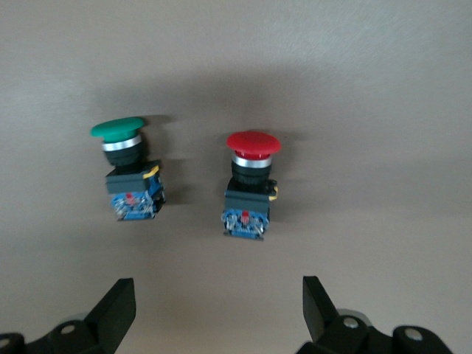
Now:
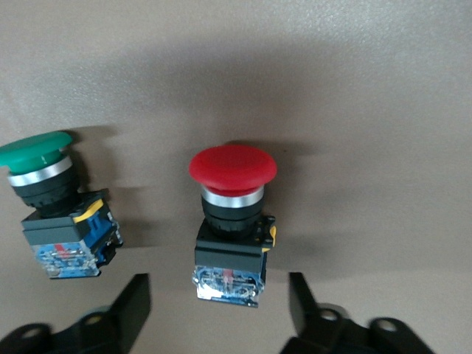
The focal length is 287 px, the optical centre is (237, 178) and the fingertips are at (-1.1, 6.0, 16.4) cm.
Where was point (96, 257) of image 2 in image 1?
[153, 205]
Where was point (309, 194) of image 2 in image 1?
[300, 167]
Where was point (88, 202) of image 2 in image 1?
[149, 166]
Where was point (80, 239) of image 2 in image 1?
[146, 189]
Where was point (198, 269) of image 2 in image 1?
[225, 212]
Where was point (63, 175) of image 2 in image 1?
[137, 146]
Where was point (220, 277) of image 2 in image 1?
[240, 218]
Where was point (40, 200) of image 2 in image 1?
[122, 161]
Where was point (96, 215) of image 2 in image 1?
[153, 176]
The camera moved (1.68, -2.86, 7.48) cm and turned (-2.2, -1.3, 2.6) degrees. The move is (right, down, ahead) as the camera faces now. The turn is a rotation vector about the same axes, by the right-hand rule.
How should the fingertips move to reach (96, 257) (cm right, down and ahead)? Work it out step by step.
Match in image 1: (153, 205)
Lens distortion: small
Corrected for the turn = (153, 205) rotated by (2.2, 1.3, -2.6) degrees = (161, 197)
Shift in x = 161 - 96 = 65 px
Pixels from centre = 161 - 237 = -76 px
Depth = (focal length · move right - pixels from centre · move ahead) / shift = (287 · 1.68 - (-76) · 7.48) / 65 = (482.16 - (-568.48)) / 65 = 1050.64 / 65 = 16.2 cm
Right of the camera = (x - centre x) · depth / focal length = (96 - 237) · 16.2 / 287 = -8.0 cm
Down from the camera = (y - centre y) · depth / focal length = (257 - 178) · 16.2 / 287 = 4.5 cm
From the fingertips = (right, down, depth) - fingertips = (-8.0, 4.5, 16.2) - (-1.1, 6.0, 16.4) = (-6.9, -1.5, -0.2) cm
Between the fingers? no
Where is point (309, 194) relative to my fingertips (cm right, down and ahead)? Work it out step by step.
Match in image 1: (300, 167)
Lens distortion: small
Corrected for the turn = (300, 167) rotated by (2.2, 1.3, -2.6) degrees = (306, 153)
Shift in y = 153 - 194 = -41 px
Pixels from centre = 153 - 178 = -25 px
Depth = (focal length · move down - pixels from centre · move ahead) / shift = (287 · (-2.86) - (-25) · 7.48) / (-41) = (-820.82 - (-187)) / (-41) = -633.82 / (-41) = 15.5 cm
Right of the camera = (x - centre x) · depth / focal length = (309 - 237) · 15.5 / 287 = 3.9 cm
Down from the camera = (y - centre y) · depth / focal length = (194 - 178) · 15.5 / 287 = 0.9 cm
From the fingertips = (right, down, depth) - fingertips = (3.9, 0.9, 15.5) - (-1.1, 6.0, 16.4) = (5.0, -5.1, -0.9) cm
Between the fingers? no
